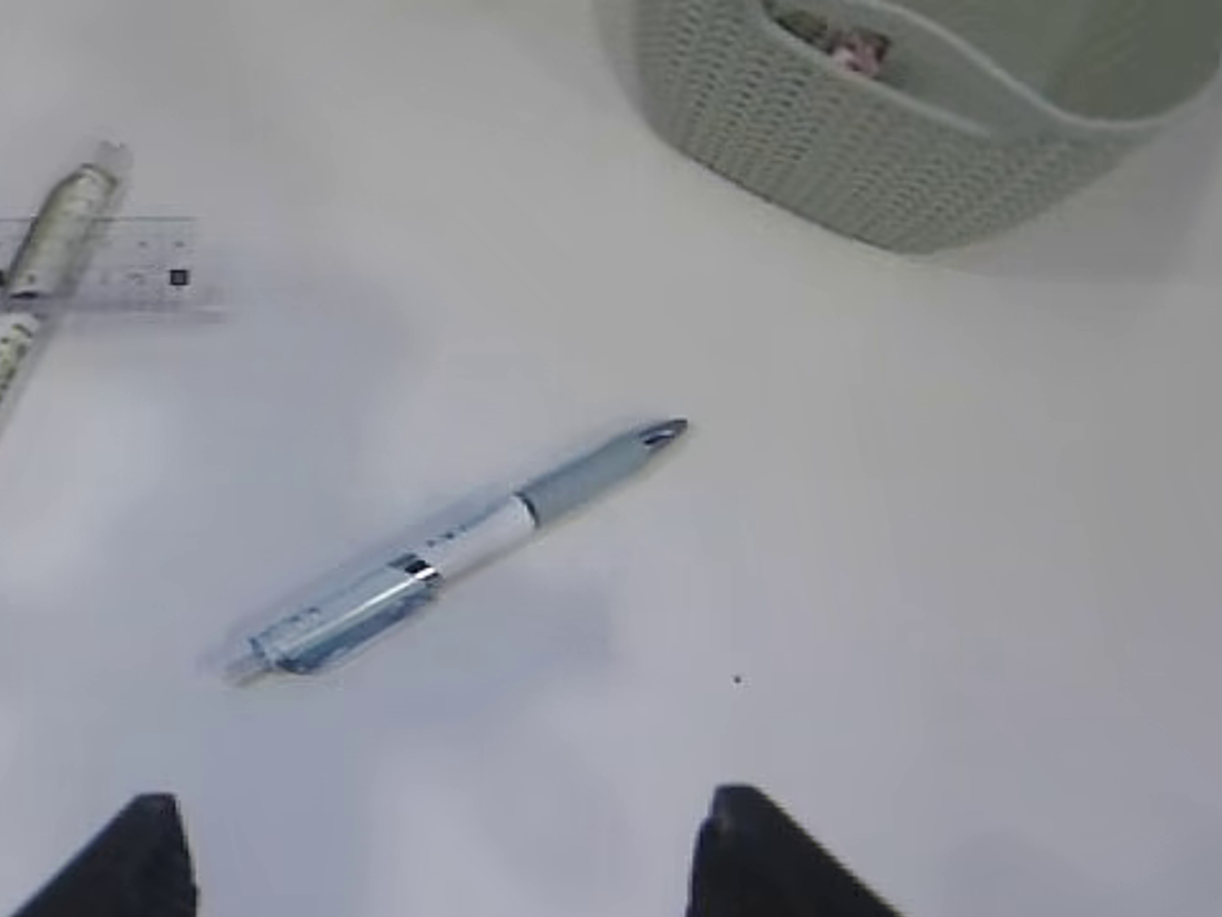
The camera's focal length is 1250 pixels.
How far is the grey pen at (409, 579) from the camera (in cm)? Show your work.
Real span ≈ 14.4 cm
Edges: (237, 681), (681, 420)
Apparent span = √((681 − 237)² + (681 − 420)²) = 515 px
Depth = focal length × real span ÷ apparent span = 1250 × 14.4 ÷ 515 = 35.0 cm
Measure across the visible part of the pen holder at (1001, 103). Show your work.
Real span ≈ 14.0 cm
Edges: (655, 126), (1162, 126)
Apparent span = 1162 − 655 = 507 px
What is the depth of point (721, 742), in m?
0.340
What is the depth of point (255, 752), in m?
0.328
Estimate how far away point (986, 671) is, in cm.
35.2
